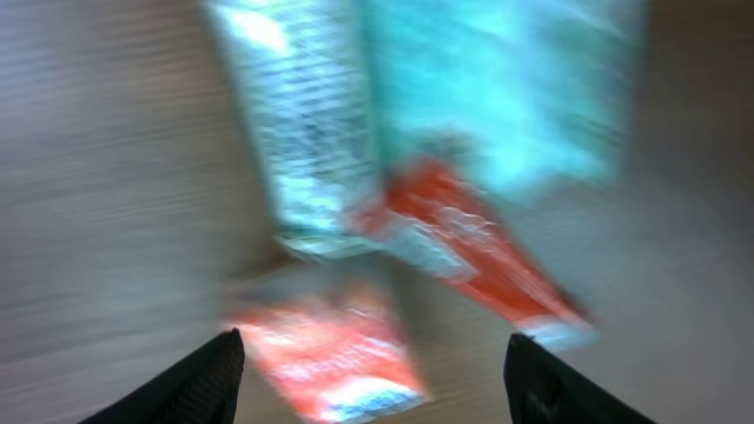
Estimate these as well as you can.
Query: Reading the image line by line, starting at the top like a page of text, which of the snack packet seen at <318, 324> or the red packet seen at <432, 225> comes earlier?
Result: the red packet
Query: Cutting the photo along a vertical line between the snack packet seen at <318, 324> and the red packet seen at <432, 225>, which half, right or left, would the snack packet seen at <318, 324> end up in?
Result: left
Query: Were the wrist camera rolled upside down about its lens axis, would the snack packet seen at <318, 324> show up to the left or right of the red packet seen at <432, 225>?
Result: right
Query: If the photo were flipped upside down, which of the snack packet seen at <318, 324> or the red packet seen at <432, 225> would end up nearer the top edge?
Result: the snack packet
